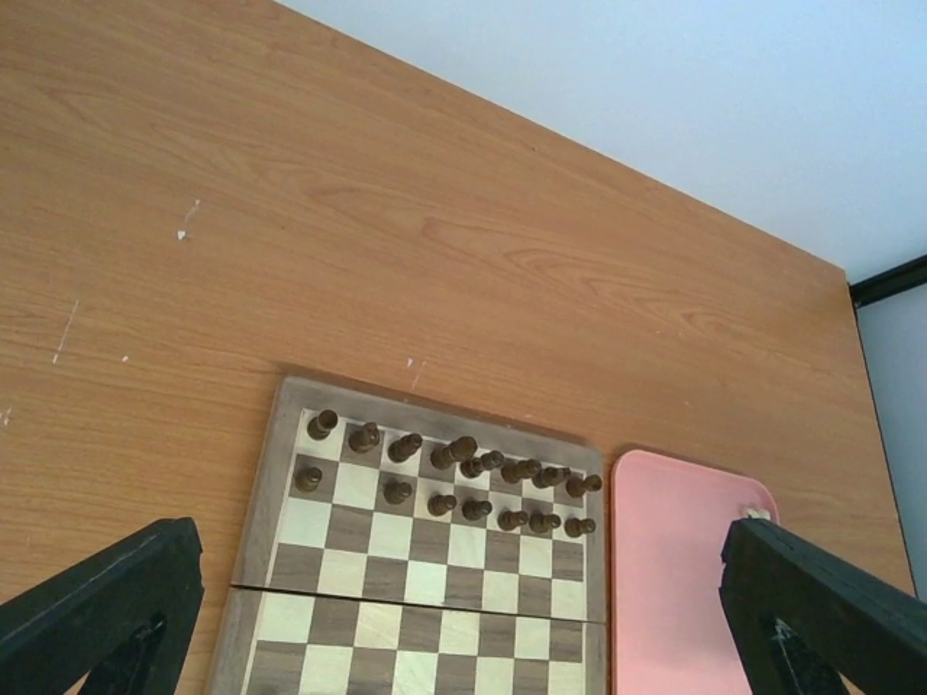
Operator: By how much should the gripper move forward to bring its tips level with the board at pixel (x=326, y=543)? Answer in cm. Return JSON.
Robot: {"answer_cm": 22.0}
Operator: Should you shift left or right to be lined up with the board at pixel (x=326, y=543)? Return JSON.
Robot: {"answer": "left"}
